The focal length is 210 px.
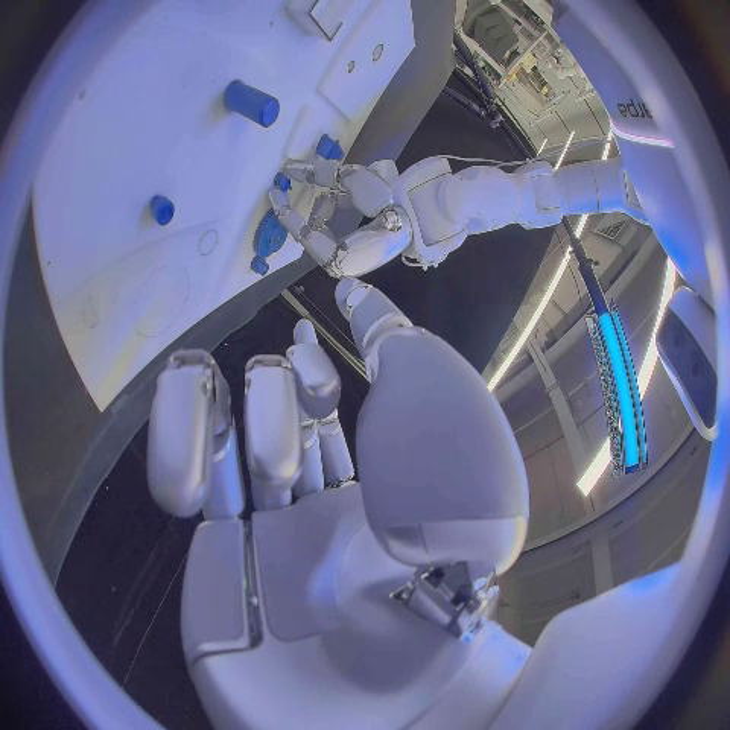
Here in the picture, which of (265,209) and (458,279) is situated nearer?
(265,209)

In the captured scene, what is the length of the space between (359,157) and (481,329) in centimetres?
86.8

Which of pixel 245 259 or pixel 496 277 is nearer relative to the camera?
pixel 245 259

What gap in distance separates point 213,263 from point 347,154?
0.27 meters

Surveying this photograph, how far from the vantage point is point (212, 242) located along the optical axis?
160 millimetres

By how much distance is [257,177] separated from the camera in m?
0.16

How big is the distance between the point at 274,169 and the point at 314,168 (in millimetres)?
44

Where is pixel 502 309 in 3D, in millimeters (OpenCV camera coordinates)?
(731, -224, 877)

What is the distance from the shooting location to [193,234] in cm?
13.2

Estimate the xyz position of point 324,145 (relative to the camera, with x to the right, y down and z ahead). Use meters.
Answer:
(-0.040, -0.213, 0.194)

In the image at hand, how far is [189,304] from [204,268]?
3.7 centimetres

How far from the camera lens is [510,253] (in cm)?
77.9

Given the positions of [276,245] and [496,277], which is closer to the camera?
[276,245]

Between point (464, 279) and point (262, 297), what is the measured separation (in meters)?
0.86

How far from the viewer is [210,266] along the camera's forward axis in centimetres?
17.8

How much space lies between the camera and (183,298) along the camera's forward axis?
16.2cm

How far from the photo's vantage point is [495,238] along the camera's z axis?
0.77m

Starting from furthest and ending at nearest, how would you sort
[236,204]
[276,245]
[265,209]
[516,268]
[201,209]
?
[516,268], [276,245], [265,209], [236,204], [201,209]

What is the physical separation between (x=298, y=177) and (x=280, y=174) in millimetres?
22

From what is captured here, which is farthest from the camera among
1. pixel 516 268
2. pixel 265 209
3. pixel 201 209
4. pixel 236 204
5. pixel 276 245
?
pixel 516 268

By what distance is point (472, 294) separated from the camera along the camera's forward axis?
2.857ft

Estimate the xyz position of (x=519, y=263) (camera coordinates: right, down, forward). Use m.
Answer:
(0.800, -0.401, 0.790)

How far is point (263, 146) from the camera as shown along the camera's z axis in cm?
13.9
